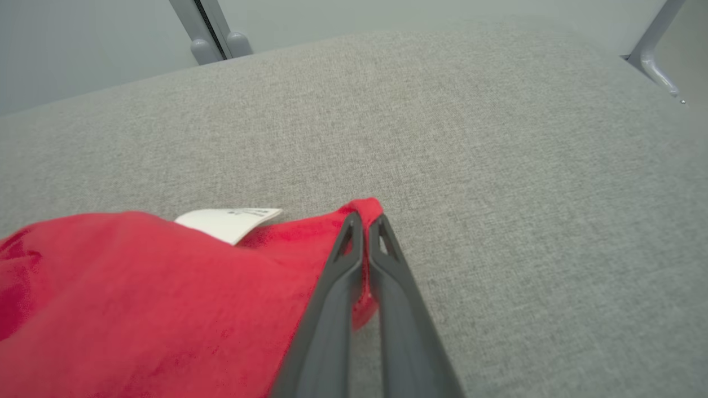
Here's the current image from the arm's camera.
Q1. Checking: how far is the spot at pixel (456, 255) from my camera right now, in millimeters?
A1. 120 mm

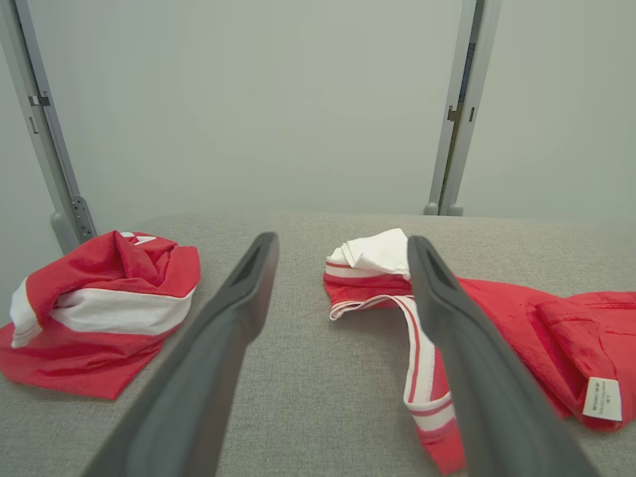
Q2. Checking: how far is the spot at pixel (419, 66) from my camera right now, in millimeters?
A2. 735 mm

